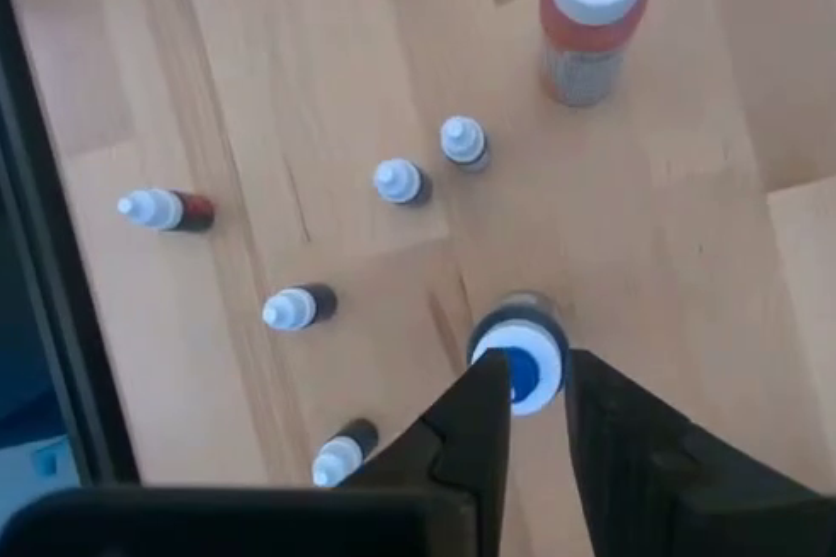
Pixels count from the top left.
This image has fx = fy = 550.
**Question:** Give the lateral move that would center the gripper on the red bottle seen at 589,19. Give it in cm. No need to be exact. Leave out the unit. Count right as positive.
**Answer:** +2

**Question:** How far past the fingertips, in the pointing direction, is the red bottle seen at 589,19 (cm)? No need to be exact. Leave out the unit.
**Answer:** 8

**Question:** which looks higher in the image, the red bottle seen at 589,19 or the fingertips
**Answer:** the red bottle seen at 589,19

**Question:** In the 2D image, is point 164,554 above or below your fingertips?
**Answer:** below

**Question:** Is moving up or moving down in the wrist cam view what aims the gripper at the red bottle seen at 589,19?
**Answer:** up

